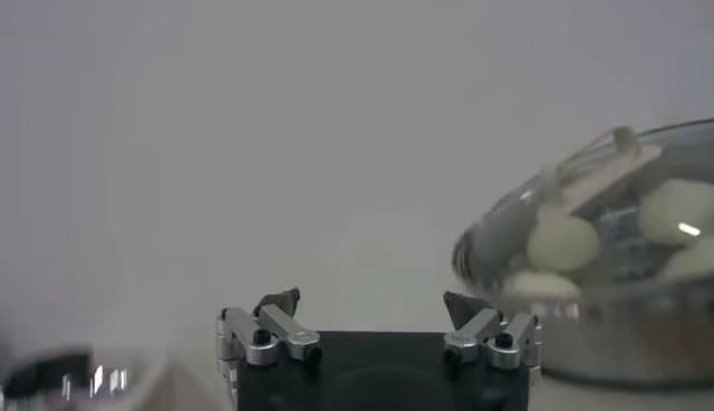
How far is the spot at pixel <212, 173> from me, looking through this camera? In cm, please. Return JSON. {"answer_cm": 51.8}
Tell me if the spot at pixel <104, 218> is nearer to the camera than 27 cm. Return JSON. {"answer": false}
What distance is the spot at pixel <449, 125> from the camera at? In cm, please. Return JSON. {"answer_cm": 50.1}
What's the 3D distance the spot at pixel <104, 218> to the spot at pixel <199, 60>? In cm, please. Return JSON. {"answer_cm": 26.7}
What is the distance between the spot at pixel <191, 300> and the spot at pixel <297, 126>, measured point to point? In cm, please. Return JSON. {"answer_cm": 30.4}
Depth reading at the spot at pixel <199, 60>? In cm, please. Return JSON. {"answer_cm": 49.5}
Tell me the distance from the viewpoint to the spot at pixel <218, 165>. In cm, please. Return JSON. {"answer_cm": 51.6}
